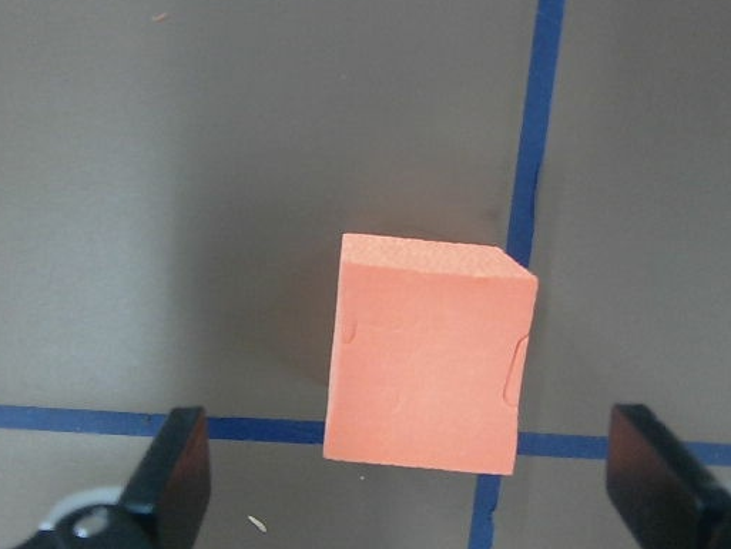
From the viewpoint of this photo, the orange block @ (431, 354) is 20.0 cm away.
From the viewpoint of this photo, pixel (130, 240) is 25.0 cm away.
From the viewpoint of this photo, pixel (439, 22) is 23.6 cm away.
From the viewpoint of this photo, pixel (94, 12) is 23.3 cm away.
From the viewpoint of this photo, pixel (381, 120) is 24.3 cm away.
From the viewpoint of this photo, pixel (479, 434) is 20.5 cm away.
